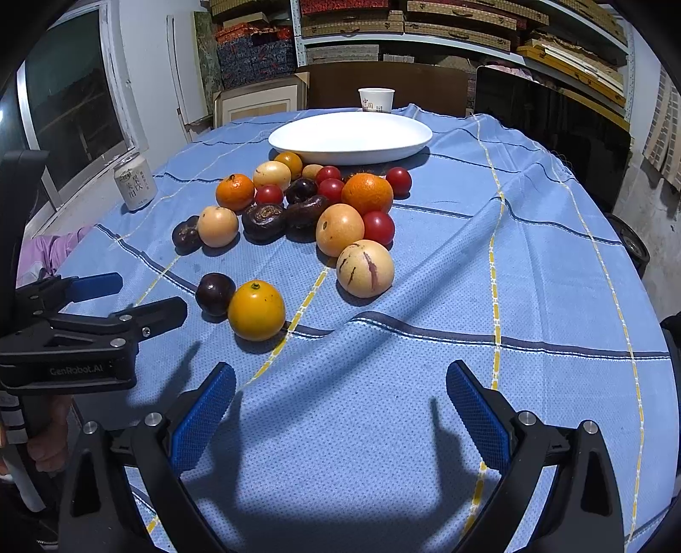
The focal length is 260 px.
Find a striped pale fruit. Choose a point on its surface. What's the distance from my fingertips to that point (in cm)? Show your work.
Where the fingertips would meet: at (344, 362), depth ~ 12.9 cm
Striped pale fruit: at (365, 268), depth ~ 16.5 cm
Ahead = object depth - fingertip depth = 16.5 - 12.9 = 3.6 cm
Right of the fingertips ~ 1.3 cm
Down from the fingertips ~ -5.0 cm
Total distance = sqrt(ahead**2 + right**2 + down**2) = sqrt(3.6**2 + 1.3**2 + (-5.0)**2) = 6.3 cm
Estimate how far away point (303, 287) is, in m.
0.194
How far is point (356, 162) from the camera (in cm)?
29.4
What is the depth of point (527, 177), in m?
0.268
